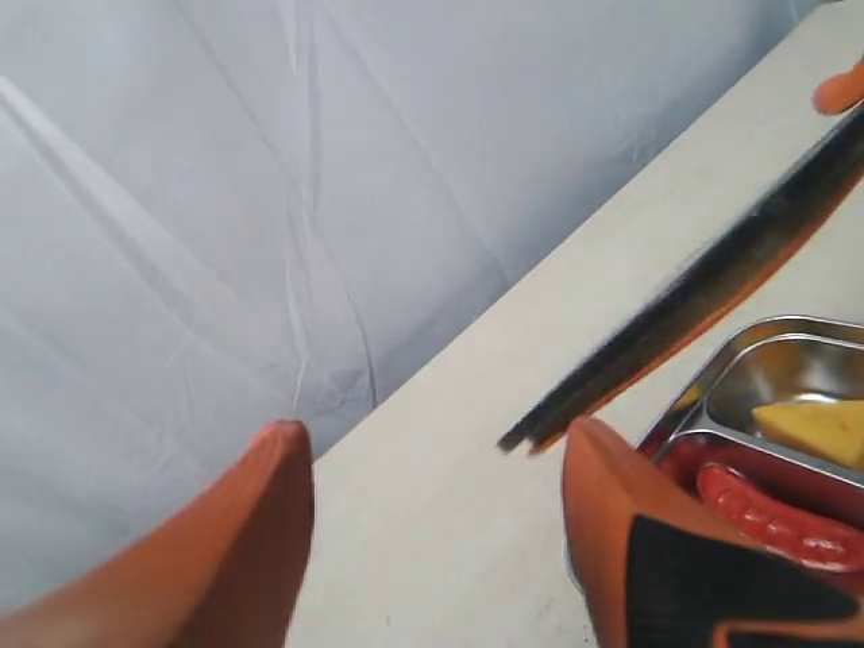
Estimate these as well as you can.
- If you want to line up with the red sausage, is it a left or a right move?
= right
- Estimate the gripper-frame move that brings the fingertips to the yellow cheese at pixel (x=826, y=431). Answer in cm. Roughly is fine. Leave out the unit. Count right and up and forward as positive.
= 22, -13, 23
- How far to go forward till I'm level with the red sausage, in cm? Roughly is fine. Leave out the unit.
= 18
